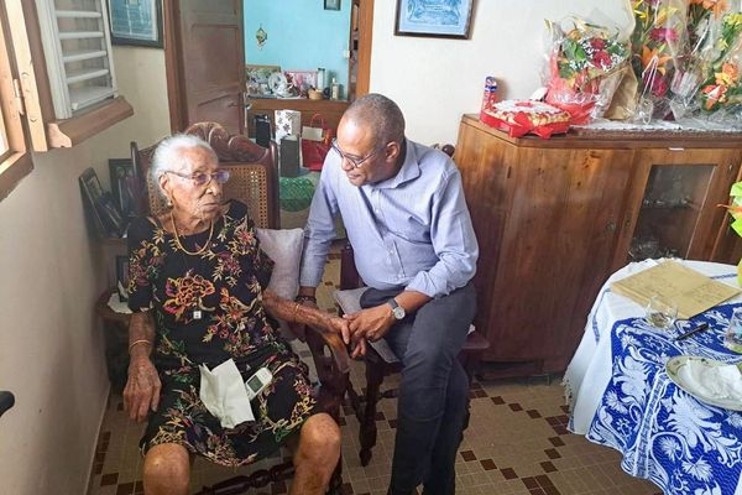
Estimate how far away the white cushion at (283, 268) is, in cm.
172.4
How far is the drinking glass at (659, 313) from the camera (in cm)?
133.8
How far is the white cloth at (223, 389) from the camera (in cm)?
144.6
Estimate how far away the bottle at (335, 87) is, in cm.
509.0
